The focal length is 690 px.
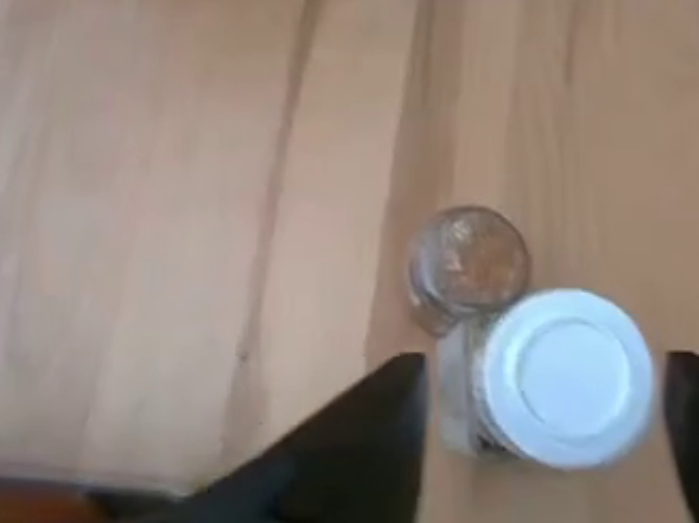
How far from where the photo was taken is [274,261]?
281 millimetres

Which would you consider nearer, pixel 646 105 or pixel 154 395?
pixel 154 395

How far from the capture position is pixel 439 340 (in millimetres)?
264

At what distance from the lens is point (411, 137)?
29.3cm

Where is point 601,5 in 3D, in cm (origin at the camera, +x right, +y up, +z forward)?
(11.7, 12.0, 30.8)

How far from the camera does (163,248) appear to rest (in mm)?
281

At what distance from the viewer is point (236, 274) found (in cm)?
28.0

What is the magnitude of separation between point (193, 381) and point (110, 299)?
4.3 centimetres

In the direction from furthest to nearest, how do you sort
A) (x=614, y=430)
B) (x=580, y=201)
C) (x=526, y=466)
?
1. (x=580, y=201)
2. (x=526, y=466)
3. (x=614, y=430)

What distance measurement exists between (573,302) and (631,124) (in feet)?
0.522

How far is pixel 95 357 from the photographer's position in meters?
0.273

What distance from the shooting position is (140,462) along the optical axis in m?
0.265

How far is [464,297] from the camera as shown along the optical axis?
0.223 metres

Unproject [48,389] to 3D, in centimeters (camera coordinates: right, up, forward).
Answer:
(-10.6, -4.6, 27.0)

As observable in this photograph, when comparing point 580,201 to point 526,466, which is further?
point 580,201

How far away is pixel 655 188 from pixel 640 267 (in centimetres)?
3.7

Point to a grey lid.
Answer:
(469,263)

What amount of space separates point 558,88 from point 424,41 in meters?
0.063

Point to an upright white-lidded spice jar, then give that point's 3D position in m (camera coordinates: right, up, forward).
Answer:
(569, 374), at (0.055, -0.029, 0.168)
